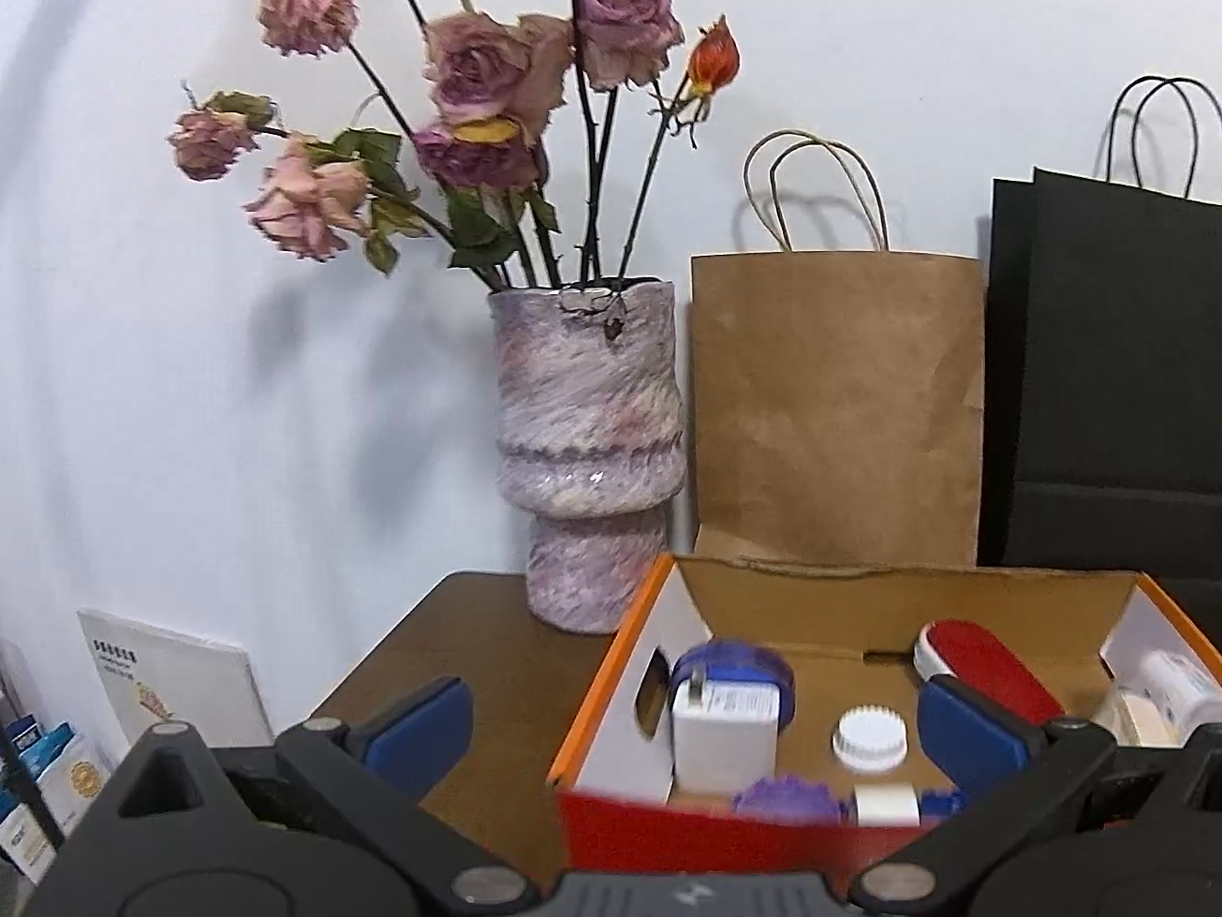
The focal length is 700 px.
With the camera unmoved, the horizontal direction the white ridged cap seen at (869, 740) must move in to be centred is left.
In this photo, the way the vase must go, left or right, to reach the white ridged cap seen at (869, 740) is right.
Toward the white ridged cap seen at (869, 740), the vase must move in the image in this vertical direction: down.
